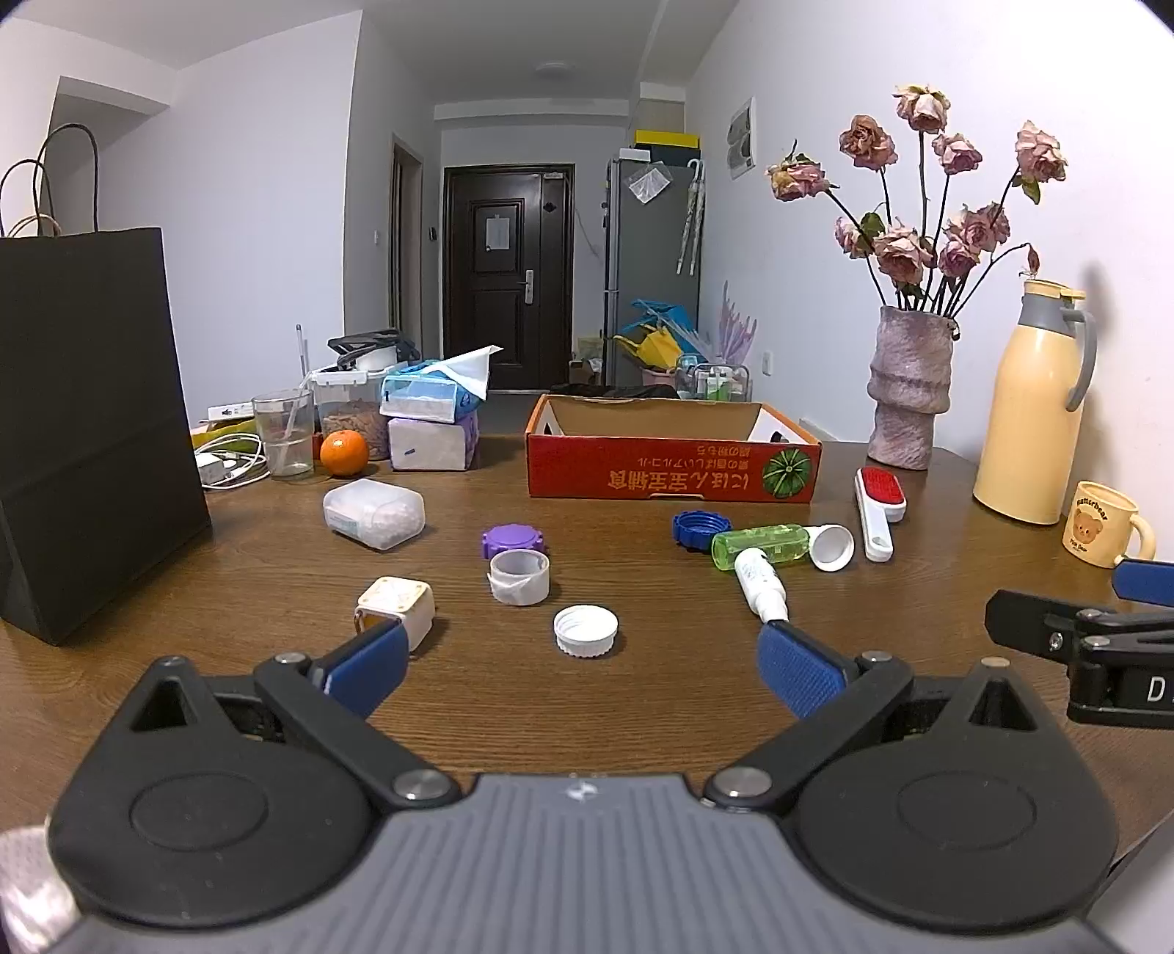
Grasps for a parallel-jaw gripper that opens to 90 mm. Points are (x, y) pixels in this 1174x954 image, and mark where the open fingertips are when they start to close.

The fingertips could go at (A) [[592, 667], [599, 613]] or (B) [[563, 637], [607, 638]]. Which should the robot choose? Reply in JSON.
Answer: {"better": "A", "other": "too_narrow"}

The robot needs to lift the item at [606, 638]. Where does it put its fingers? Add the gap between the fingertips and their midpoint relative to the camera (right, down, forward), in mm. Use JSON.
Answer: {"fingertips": [[539, 636], [630, 638]], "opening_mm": 60, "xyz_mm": [0, 99, 357]}

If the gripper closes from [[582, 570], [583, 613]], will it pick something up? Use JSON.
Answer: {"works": false, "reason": "misses"}

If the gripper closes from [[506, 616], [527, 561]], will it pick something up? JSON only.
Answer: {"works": true}

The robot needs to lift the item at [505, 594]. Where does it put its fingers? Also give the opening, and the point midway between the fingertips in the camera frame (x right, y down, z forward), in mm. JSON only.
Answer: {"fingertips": [[478, 588], [562, 585]], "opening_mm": 64, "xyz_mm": [-49, 74, 413]}

